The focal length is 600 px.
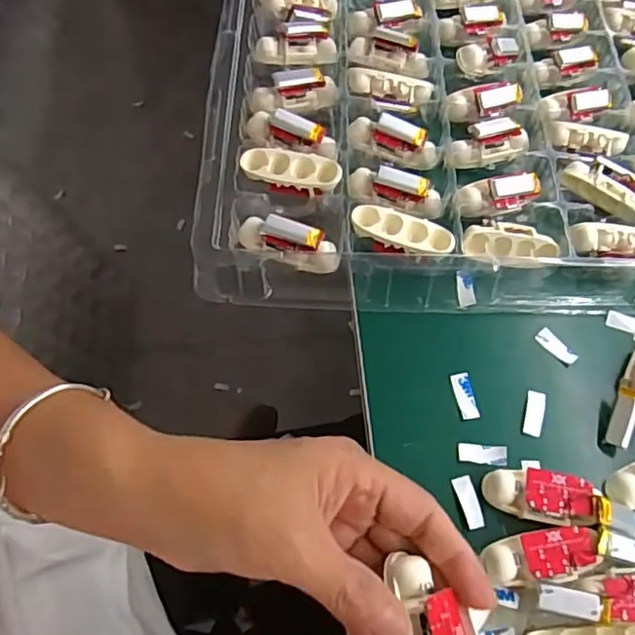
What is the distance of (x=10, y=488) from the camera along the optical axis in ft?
0.937

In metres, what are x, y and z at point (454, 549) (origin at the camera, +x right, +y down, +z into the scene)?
(0.059, 0.097, 0.254)

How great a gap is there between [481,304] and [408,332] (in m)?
0.050

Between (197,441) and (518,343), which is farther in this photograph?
(518,343)

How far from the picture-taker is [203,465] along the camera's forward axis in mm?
248

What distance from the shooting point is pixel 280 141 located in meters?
0.409

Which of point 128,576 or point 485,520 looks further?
point 128,576

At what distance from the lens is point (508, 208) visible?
389 millimetres

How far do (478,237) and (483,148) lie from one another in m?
0.082

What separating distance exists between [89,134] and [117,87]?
5.87 inches

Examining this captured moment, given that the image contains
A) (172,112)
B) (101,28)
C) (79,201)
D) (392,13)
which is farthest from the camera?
(101,28)

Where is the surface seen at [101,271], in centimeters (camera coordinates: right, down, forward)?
(-38.1, -8.6, 113.6)

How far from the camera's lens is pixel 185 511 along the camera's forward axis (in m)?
0.238

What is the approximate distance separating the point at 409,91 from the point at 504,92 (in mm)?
69

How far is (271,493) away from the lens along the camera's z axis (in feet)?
0.784

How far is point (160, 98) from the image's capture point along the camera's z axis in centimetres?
149.6

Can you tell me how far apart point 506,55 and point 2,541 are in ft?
1.497

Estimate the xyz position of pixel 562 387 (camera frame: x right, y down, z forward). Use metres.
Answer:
(0.150, 0.042, 0.354)

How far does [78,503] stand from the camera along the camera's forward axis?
27.8cm

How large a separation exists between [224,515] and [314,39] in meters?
0.357

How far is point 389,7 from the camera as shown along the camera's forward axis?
462mm

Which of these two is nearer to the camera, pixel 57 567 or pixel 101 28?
pixel 57 567

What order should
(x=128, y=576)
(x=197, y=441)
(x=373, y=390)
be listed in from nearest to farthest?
1. (x=197, y=441)
2. (x=373, y=390)
3. (x=128, y=576)
